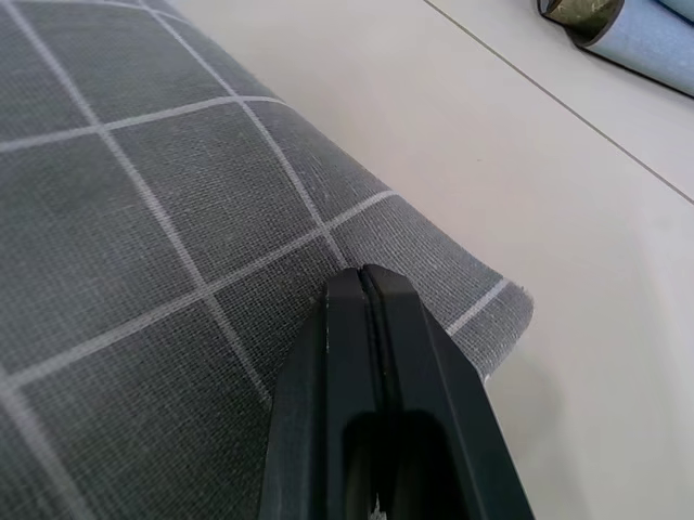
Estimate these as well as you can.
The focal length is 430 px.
**Question:** Find the distance between the point at x=136, y=139 and the camera.
(a) 1.4in
(b) 2.3in
(c) 3.8in
**Answer:** c

**Question:** Report the depth value at the point at x=418, y=377.
(a) 4.5in
(b) 2.4in
**Answer:** b

**Question:** How far does the point at x=434, y=342 lie from the point of view of this shot?
(a) 1.4in
(b) 2.7in
**Answer:** b

**Question:** whether the point at x=105, y=207 is farther from the viewer than the point at x=641, y=352
(a) Yes
(b) No
**Answer:** b

